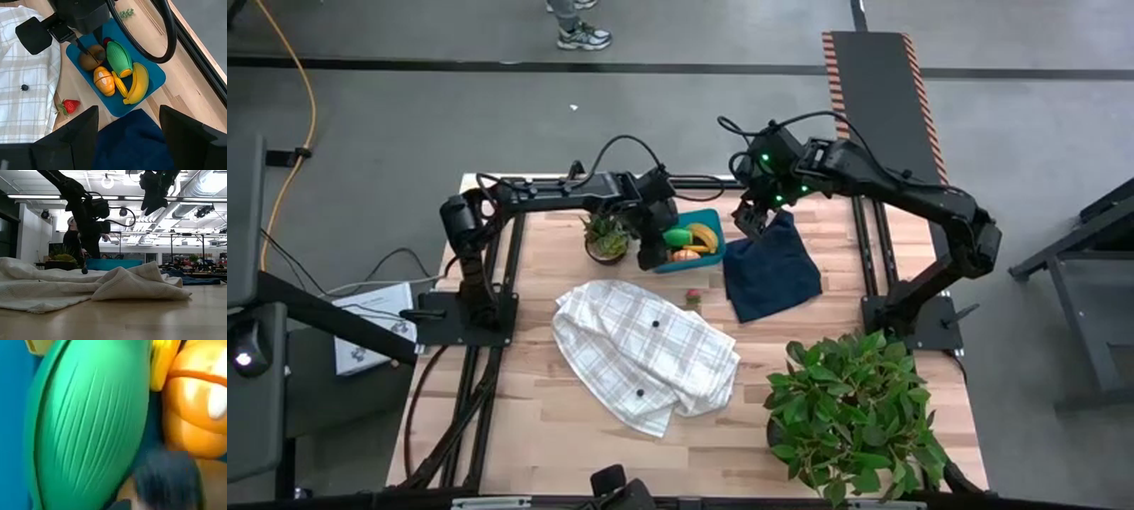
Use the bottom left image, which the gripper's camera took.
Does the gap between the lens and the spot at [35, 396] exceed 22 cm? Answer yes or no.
no
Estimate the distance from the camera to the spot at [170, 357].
around 15.7 cm
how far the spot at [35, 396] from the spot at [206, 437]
around 7.2 cm
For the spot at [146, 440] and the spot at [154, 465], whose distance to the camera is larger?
the spot at [146, 440]
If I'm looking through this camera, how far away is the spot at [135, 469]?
around 14.2 cm
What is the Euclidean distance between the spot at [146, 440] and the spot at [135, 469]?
around 2.5 cm
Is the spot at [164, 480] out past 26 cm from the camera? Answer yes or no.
no
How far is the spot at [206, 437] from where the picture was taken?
around 14.6 cm
